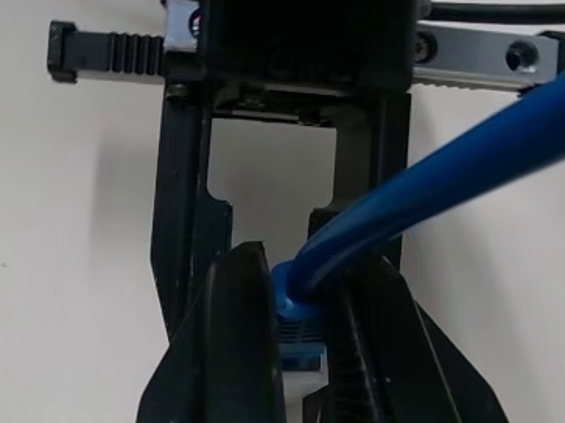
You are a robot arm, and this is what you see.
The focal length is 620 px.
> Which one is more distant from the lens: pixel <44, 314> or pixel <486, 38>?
Pixel <44, 314> sits farther back.
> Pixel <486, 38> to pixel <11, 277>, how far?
Roughly 12.2 cm in a straight line.
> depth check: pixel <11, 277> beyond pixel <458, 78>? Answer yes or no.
yes
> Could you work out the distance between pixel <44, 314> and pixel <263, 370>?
About 9.9 cm.
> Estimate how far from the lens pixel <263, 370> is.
It's about 6.5 cm away.
